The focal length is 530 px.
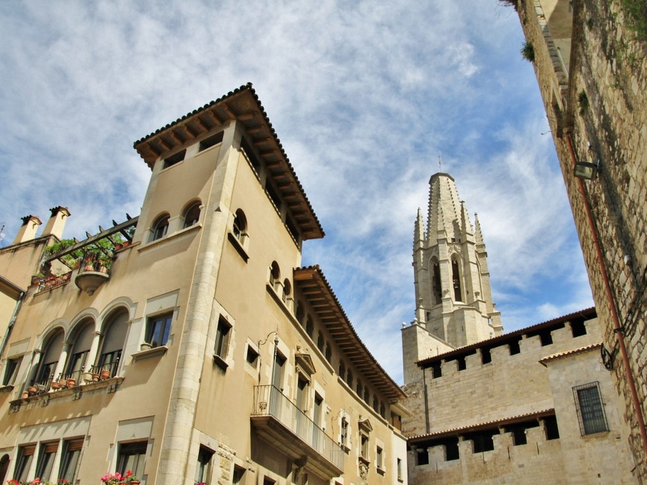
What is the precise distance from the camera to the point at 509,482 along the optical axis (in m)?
26.4

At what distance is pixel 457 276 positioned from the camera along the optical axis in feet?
220

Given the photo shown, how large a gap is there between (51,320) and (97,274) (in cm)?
228

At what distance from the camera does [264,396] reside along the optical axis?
14659 millimetres

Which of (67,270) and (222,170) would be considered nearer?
(222,170)

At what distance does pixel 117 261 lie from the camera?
15.5 metres

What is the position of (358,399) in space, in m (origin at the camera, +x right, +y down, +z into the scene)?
(1.52, 6.89, 23.34)

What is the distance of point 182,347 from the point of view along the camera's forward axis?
12088 mm

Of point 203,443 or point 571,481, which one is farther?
point 571,481

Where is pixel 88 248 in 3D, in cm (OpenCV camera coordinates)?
(-805, 20, 1859)

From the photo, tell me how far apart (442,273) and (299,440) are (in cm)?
5263

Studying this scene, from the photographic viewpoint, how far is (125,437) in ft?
37.7

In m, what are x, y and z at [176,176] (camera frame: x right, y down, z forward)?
(-4.53, -2.02, 16.62)

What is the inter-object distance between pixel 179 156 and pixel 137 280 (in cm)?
498

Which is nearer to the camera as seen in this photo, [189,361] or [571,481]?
[189,361]

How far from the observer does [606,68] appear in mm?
8035

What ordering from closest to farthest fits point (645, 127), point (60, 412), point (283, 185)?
1. point (645, 127)
2. point (60, 412)
3. point (283, 185)

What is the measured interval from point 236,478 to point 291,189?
398 inches

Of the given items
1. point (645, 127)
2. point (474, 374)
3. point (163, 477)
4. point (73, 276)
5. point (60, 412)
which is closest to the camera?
point (645, 127)

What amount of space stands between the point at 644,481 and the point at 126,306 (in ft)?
39.8

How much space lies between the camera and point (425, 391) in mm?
37142

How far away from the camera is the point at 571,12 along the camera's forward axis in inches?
471

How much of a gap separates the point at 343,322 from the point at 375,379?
607 centimetres
